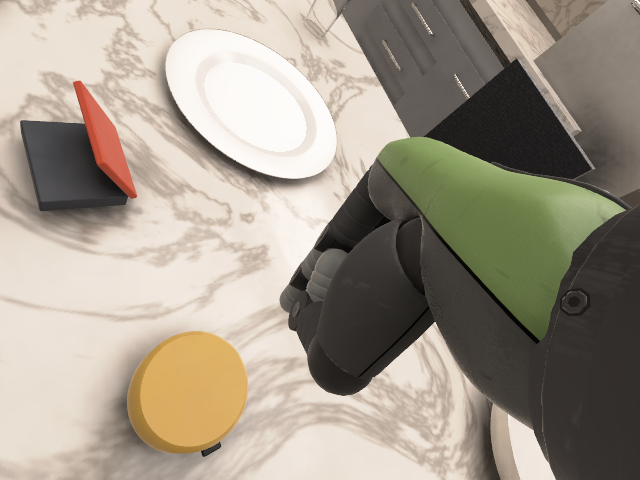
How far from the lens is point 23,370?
1.016 feet

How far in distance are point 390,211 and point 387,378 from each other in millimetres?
475

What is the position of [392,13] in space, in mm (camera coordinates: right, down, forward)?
(437, -1364, 2146)

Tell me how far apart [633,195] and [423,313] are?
354.2 cm

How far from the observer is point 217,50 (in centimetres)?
61.9

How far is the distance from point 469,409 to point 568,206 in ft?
2.115

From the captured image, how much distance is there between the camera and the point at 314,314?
5.17 inches

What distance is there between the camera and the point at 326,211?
61.7cm

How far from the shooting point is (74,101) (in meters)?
0.445

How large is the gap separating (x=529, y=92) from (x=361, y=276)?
4.922 feet

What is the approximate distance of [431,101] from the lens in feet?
6.629

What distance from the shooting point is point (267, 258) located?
50.4 centimetres

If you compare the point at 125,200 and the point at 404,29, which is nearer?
the point at 125,200

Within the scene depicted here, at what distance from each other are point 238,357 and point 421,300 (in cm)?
31.3

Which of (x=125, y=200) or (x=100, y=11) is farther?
(x=100, y=11)

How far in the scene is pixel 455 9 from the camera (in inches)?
73.76

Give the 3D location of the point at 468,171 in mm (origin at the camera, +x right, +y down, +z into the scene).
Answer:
(37, -17, 88)

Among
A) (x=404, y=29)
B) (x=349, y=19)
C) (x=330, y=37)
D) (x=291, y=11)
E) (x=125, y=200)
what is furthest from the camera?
(x=349, y=19)

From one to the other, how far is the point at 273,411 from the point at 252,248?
8.23 inches

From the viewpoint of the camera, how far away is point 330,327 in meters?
0.102

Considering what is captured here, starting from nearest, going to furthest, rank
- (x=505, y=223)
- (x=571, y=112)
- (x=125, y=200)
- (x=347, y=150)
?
(x=505, y=223), (x=125, y=200), (x=347, y=150), (x=571, y=112)

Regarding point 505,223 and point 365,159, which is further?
point 365,159

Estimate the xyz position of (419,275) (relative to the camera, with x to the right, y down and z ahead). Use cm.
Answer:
(2.4, 0.9, 8.6)
